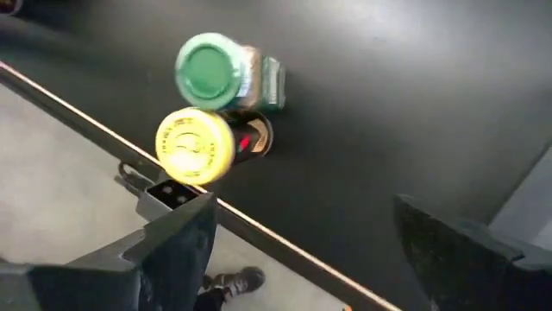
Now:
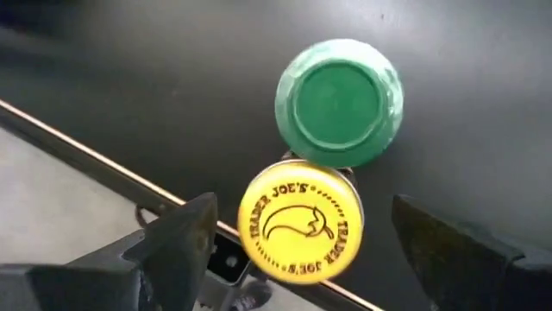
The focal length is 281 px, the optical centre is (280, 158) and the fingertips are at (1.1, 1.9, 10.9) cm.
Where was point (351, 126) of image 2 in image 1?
[214, 83]
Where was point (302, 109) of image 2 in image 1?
[190, 75]
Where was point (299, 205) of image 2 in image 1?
[188, 132]
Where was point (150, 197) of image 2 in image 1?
[131, 155]
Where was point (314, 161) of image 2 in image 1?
[199, 105]
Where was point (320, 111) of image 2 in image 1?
[199, 76]
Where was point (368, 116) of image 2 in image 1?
[222, 77]
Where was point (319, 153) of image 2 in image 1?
[201, 101]
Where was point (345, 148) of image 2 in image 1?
[212, 96]
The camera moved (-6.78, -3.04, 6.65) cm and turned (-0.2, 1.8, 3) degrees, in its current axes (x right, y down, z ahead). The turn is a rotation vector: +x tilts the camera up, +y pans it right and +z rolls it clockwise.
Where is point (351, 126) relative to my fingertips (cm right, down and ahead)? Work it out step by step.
In image 1: (214, 83)
Lens distortion: small
Corrected for the turn = (214, 83) rotated by (0.2, -1.8, -3) degrees = (201, 85)
Disparity in x = 201 - 351 = -150 px
Pixels from centre = 201 - 280 = -79 px
Depth = (focal length × move right - pixels from centre × move ahead) / disparity = (281 × (-6.78) - (-79) × 6.65) / (-150) = (-1905.18 - (-525.35)) / (-150) = -1379.83 / (-150) = 9.2 cm
Right of the camera = (x - centre x) × depth / focal length = (351 - 280) × 9.2 / 281 = 2.3 cm
Down from the camera = (y - centre y) × depth / focal length = (126 - 158) × 9.2 / 281 = -1.0 cm
From the fingertips = (right, down, depth) - fingertips = (2.3, -1.0, 9.2) - (1.1, 1.9, 10.9) = (1.2, -2.9, -1.7) cm
If I closed now, would that point be between the fingertips? no
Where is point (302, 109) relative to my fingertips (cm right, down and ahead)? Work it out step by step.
In image 1: (190, 75)
Lens distortion: small
Corrected for the turn = (190, 75) rotated by (0.2, -1.8, -3) degrees = (176, 78)
Disparity in x = 176 - 302 = -126 px
Pixels from centre = 176 - 280 = -104 px
Depth = (focal length × move right - pixels from centre × move ahead) / disparity = (281 × (-6.78) - (-104) × 6.65) / (-126) = (-1905.18 - (-691.6)) / (-126) = -1213.58 / (-126) = 9.6 cm
Right of the camera = (x - centre x) × depth / focal length = (302 - 280) × 9.6 / 281 = 0.8 cm
Down from the camera = (y - centre y) × depth / focal length = (109 - 158) × 9.6 / 281 = -1.7 cm
From the fingertips = (right, down, depth) - fingertips = (0.8, -1.7, 9.6) - (1.1, 1.9, 10.9) = (-0.3, -3.6, -1.3) cm
If I closed now, would that point be between the fingertips? no
